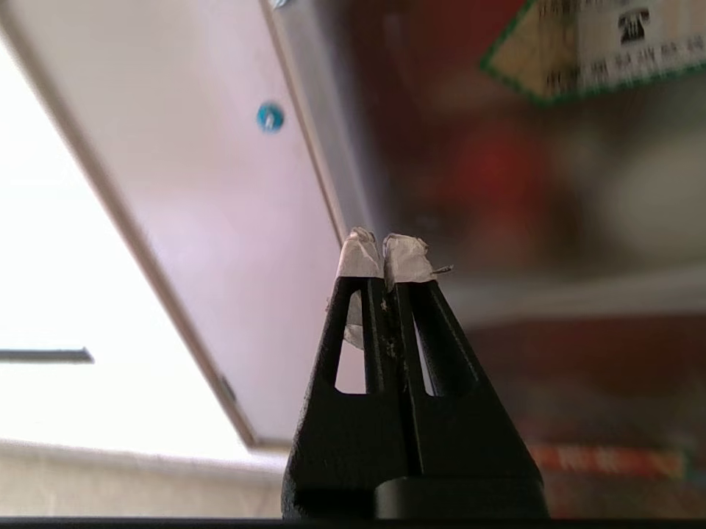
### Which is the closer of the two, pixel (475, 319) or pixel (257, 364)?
pixel (475, 319)

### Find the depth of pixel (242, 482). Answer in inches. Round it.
approximately 66 in

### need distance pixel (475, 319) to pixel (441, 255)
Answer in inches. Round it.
approximately 5 in

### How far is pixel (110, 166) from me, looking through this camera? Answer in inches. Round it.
approximately 41 in

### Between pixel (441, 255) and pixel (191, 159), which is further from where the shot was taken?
pixel (191, 159)

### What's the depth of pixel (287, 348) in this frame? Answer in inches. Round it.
approximately 49 in

